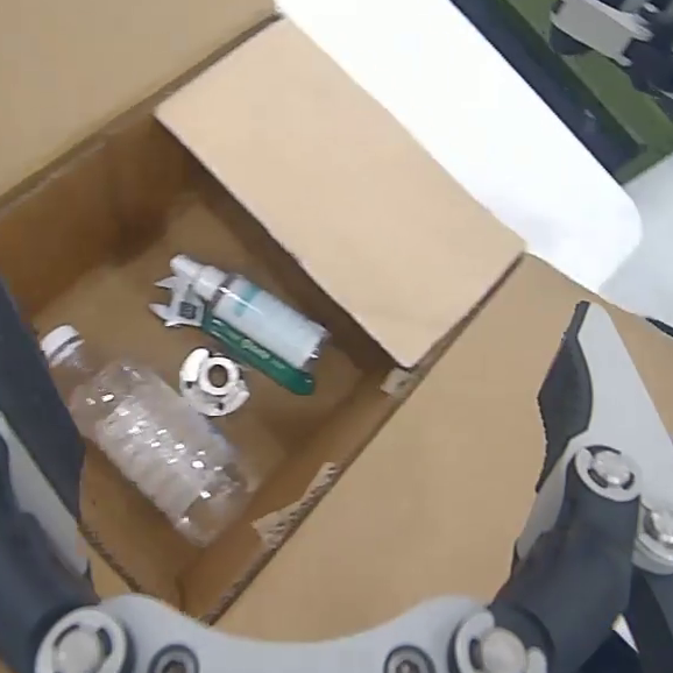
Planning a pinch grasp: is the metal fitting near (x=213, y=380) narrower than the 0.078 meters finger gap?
Yes
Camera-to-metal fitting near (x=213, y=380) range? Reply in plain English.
The metal fitting near (x=213, y=380) has a depth from the camera of 0.444 meters.
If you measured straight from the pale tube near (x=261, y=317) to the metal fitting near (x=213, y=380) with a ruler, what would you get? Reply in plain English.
Between the pale tube near (x=261, y=317) and the metal fitting near (x=213, y=380), the distance is 0.063 meters.
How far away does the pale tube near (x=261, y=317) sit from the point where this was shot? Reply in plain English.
Along the camera's viewing axis, the pale tube near (x=261, y=317) is 0.443 meters out.
